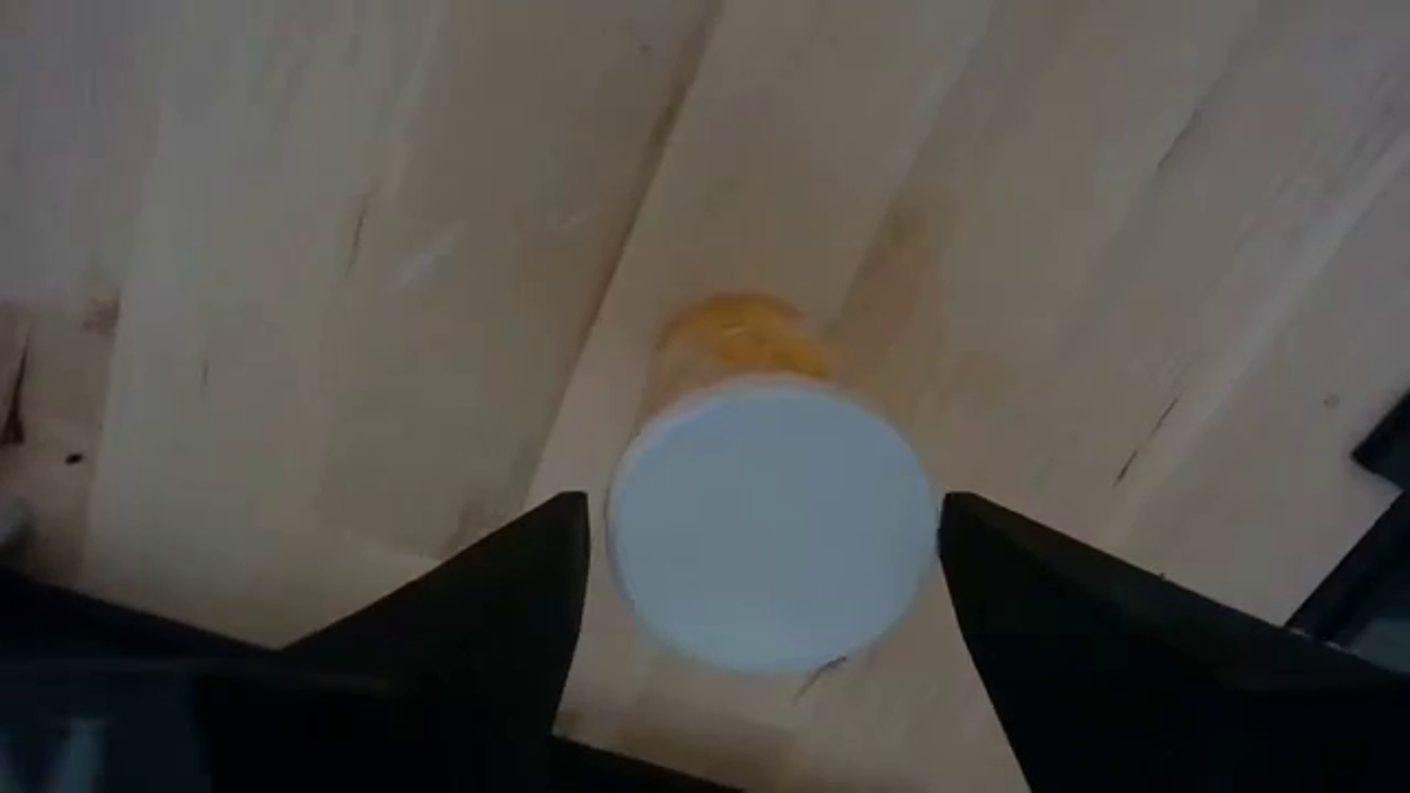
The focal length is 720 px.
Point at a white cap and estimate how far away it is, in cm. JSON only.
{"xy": [772, 503], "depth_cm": 10.4}
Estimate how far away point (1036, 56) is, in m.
0.144
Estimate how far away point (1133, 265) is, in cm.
16.2
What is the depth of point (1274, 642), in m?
0.063
